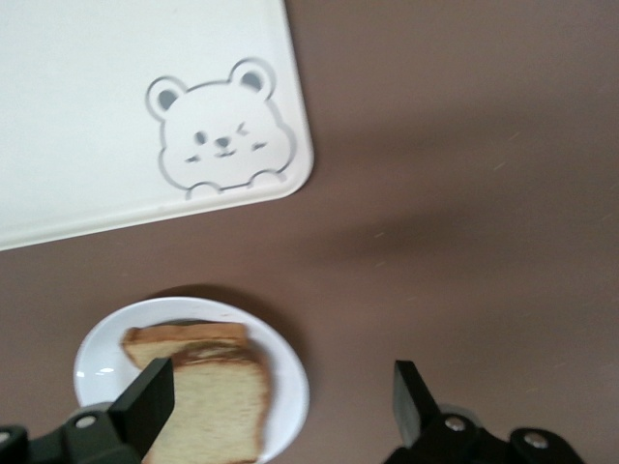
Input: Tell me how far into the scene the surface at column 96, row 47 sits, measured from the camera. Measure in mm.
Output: Estimated at 287 mm.
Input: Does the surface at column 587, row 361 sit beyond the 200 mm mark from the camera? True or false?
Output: true
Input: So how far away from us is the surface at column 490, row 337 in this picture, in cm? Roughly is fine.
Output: The surface at column 490, row 337 sits about 38 cm away.
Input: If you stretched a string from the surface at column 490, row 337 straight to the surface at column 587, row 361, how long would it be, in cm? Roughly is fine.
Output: Roughly 11 cm.
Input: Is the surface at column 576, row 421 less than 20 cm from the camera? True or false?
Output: false
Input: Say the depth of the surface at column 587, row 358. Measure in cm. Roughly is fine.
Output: 39 cm, roughly.
